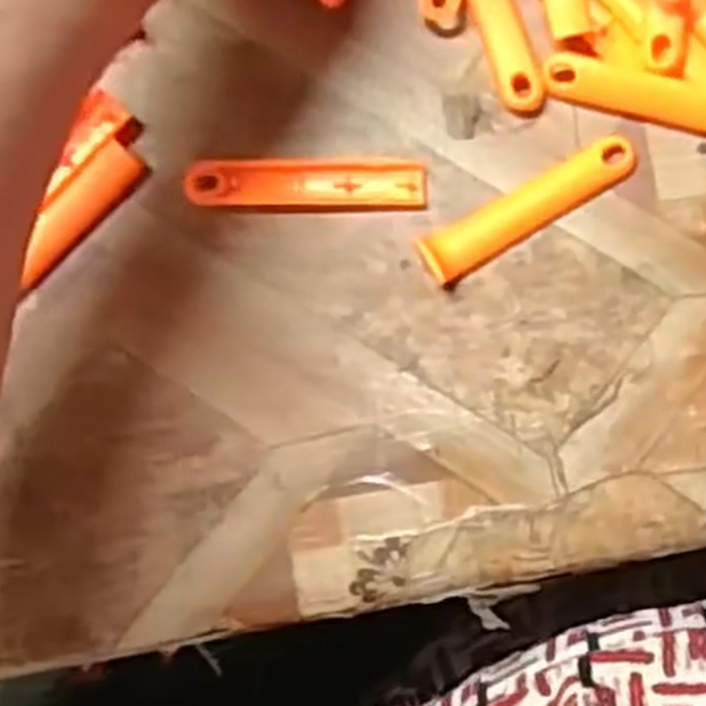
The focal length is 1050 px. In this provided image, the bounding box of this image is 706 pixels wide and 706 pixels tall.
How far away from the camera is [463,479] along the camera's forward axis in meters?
0.323

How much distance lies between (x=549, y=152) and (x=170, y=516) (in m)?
0.166

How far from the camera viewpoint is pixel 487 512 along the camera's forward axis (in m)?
0.321

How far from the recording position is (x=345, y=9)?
35.4cm

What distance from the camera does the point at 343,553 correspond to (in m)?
0.327

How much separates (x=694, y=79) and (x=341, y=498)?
17.4 centimetres

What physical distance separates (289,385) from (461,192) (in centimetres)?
8.2

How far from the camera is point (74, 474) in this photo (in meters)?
0.346

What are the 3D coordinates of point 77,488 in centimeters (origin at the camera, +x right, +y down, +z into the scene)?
(-8.3, 4.2, 34.5)

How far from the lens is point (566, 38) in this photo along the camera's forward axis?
1.096ft

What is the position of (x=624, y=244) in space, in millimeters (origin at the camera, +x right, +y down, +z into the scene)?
(87, -35, 324)

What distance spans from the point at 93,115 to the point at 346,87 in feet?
0.268

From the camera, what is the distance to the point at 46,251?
1.168ft

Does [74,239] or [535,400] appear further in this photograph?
[74,239]

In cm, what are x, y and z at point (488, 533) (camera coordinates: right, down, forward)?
(4.2, 5.6, 32.0)

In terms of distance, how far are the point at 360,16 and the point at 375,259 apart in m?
0.083

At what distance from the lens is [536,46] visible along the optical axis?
0.337 m

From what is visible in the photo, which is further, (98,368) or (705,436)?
(98,368)

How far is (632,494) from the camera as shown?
0.315 meters

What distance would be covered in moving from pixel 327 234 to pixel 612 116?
10.0 cm

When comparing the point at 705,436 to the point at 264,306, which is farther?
the point at 264,306
